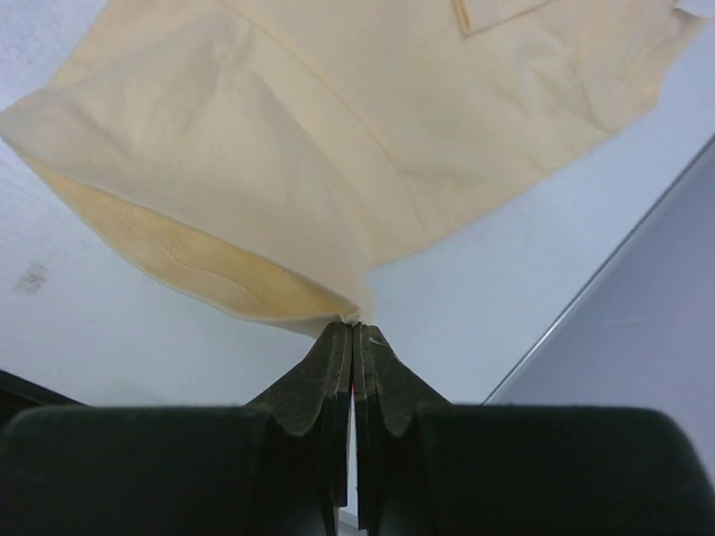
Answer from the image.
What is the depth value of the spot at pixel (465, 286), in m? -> 0.336
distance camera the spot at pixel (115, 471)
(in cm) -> 3.0
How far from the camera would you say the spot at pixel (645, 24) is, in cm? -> 30.2
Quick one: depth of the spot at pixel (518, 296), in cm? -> 35.8
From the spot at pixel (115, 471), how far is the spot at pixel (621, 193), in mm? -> 405
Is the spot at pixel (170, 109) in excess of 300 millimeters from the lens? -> No
